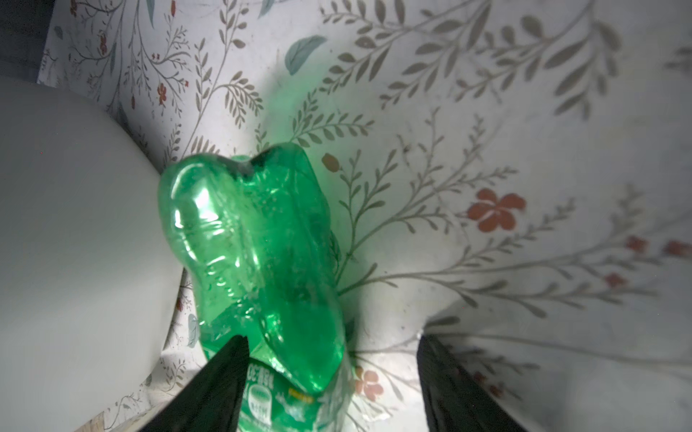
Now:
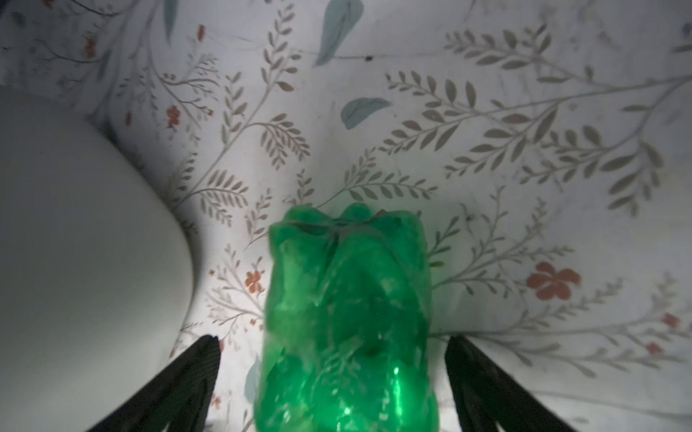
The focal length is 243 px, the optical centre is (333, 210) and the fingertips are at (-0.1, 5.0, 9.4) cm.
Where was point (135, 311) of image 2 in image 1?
[125, 263]
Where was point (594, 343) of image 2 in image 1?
[544, 277]
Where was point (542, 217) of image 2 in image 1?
[481, 136]
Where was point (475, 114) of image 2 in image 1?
[405, 31]
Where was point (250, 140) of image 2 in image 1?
[217, 103]
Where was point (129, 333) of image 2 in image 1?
[121, 281]
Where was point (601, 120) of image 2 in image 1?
[542, 4]
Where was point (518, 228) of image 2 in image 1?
[455, 153]
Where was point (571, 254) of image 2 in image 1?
[514, 175]
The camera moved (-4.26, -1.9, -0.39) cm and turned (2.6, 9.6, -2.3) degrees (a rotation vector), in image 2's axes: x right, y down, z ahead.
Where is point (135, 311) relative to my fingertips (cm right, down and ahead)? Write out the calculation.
In image 1: (125, 263)
Lens distortion: small
Without the rotation = (125, 263) rotated by (-2.6, -9.6, 2.3) degrees = (36, 275)
Parallax in x = 36 − 135 = -99 px
Pixels from centre = 36 − 333 = -297 px
Depth = (focal length × move right − pixels from centre × move ahead) / parallax = (243 × (-4.26) − (-297) × (-0.39)) / (-99) = (-1035.18 − 115.83) / (-99) = -1151.01 / (-99) = 11.6 cm
Right of the camera ≈ -9.5 cm
Down from the camera ≈ 4.6 cm
From the fingertips = (right, down, depth) − fingertips = (-9.5, 4.6, 11.6) − (-0.1, 5.0, 9.4) = (-9.4, -0.4, 2.2) cm
Between the fingers? no
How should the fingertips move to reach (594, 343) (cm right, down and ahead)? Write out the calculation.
In image 1: (544, 277)
Lens distortion: small
Without the rotation = (544, 277) rotated by (-2.6, -9.6, 2.3) degrees = (481, 287)
Parallax in x = 481 − 594 = -113 px
Pixels from centre = 481 − 333 = 148 px
Depth = (focal length × move right − pixels from centre × move ahead) / parallax = (243 × (-4.26) − 148 × (-0.39)) / (-113) = (-1035.18 − (-57.72)) / (-113) = -977.46 / (-113) = 8.7 cm
Right of the camera ≈ 9.4 cm
Down from the camera ≈ 4.5 cm
From the fingertips = (right, down, depth) − fingertips = (9.4, 4.5, 8.7) − (-0.1, 5.0, 9.4) = (9.5, -0.5, -0.7) cm
Between the fingers? no
